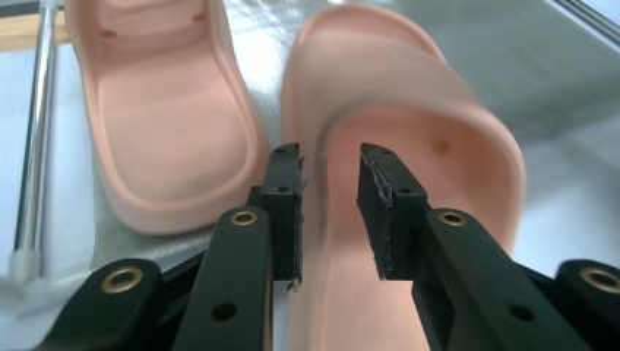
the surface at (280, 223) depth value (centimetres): 8.1
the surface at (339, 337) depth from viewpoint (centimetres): 13.9
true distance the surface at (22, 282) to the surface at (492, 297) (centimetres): 18.2
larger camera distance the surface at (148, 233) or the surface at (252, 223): surface at (148, 233)
